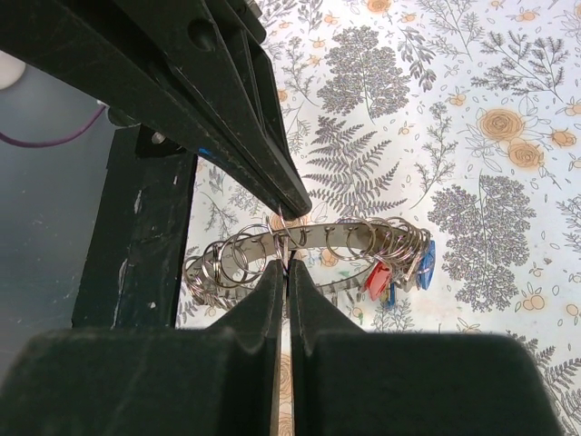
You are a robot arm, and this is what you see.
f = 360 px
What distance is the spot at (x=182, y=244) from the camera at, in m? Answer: approx. 0.390 m
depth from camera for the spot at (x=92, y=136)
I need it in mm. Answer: approx. 495 mm
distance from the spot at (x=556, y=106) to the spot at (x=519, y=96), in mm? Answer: approx. 34 mm
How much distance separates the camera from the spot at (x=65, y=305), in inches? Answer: approx. 15.4 in
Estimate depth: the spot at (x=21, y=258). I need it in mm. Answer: approx. 436 mm
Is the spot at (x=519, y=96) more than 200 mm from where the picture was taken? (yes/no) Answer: yes
